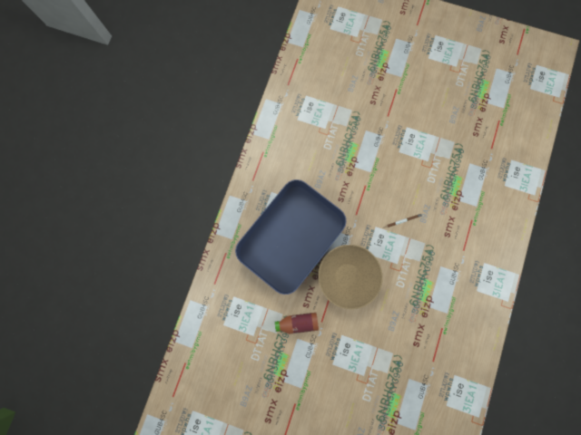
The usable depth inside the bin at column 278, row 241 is 7.6 centimetres.
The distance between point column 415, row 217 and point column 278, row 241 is 42.7 centimetres.
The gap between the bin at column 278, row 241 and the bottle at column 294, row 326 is 6.3 centimetres.
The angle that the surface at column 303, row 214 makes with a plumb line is 90 deg.
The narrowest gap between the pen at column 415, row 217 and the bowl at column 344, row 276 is 10.7 centimetres.
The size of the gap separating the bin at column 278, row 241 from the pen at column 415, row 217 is 11.9 centimetres.
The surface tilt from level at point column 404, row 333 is 0 deg.
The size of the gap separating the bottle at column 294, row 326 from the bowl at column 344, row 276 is 5.7 centimetres.
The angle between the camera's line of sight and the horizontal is 81 deg.
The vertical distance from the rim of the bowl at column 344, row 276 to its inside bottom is 5.9 centimetres.
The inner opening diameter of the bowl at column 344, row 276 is 17.7 centimetres.
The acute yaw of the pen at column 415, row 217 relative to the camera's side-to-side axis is 18 deg.
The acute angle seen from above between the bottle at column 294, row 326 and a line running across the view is 7 deg.
